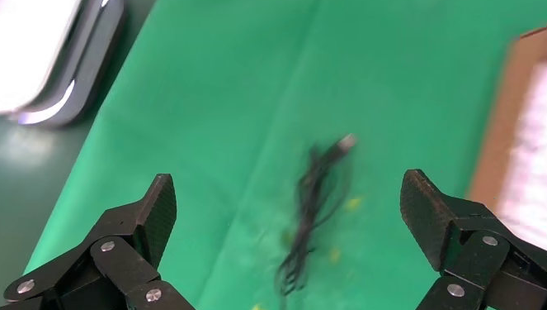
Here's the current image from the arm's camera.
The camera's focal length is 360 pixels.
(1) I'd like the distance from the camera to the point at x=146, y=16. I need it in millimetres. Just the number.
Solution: 351
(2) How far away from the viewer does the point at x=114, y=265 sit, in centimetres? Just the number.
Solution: 9.2
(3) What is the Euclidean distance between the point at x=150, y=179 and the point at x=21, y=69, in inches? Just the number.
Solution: 5.8
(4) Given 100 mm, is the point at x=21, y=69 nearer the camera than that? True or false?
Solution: False
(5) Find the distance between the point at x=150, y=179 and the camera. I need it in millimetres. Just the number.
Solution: 343
